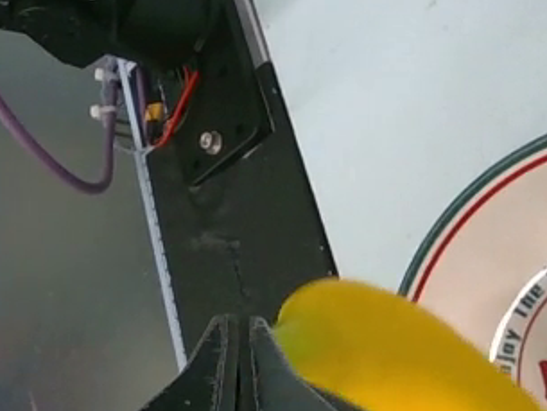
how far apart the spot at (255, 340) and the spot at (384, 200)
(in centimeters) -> 22.1cm
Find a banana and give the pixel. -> (420, 370)
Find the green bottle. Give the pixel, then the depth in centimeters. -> not in view
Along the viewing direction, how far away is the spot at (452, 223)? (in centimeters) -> 28.2cm
